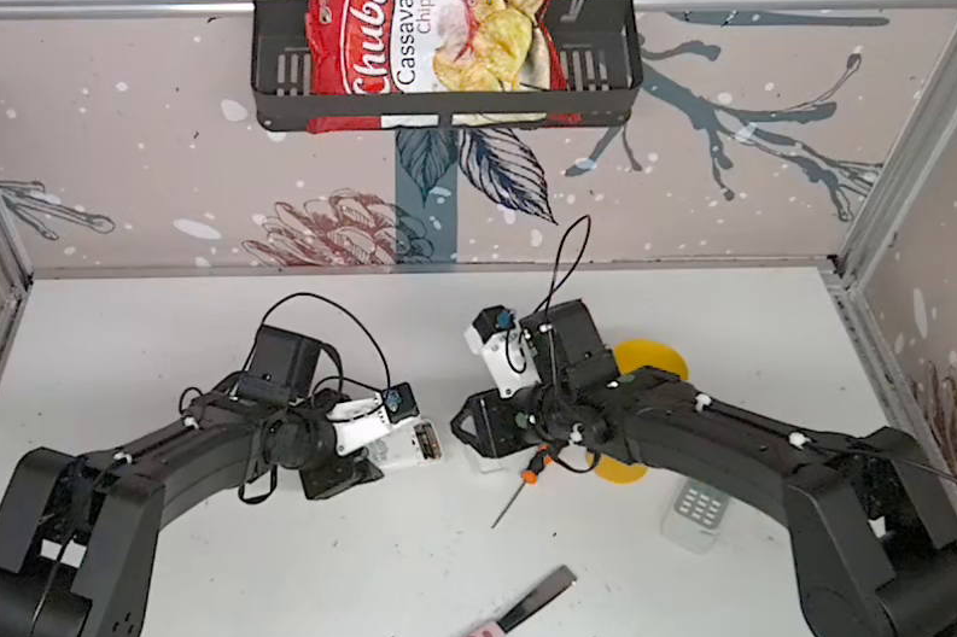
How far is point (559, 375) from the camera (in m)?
0.795
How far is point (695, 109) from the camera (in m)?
1.098
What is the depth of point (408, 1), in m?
0.879
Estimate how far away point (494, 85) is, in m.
0.897
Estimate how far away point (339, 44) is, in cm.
88.7
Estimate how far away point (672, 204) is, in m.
1.211
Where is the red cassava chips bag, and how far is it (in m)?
(394, 38), 0.888 m
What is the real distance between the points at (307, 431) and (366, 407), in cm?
6.2
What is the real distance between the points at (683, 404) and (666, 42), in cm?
54.9
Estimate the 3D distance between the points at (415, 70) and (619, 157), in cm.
38.6
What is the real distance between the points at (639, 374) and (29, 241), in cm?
89.1
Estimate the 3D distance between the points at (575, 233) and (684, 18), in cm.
40.6
